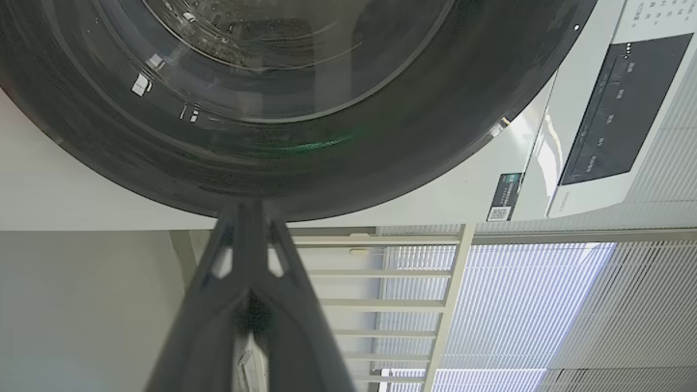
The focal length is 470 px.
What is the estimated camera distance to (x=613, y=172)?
687 millimetres

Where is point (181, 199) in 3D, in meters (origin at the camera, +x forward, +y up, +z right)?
(0.456, -0.004, -0.169)

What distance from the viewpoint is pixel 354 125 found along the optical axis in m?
0.48

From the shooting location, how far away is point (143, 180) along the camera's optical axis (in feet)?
1.45

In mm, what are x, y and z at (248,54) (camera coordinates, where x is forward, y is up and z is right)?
(455, 144, -99)

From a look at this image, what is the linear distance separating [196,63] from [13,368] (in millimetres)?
647

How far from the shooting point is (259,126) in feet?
1.58

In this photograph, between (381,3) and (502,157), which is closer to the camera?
(381,3)

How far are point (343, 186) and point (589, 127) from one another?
336 millimetres

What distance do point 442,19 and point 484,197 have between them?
288 millimetres

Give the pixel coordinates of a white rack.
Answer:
(404, 302)

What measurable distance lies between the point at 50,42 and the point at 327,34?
0.867 feet

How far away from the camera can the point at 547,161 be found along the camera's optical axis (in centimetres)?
63.9

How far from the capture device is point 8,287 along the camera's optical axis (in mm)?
673

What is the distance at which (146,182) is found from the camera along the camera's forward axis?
0.44 meters

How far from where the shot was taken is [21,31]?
359mm

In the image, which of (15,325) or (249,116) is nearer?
(249,116)
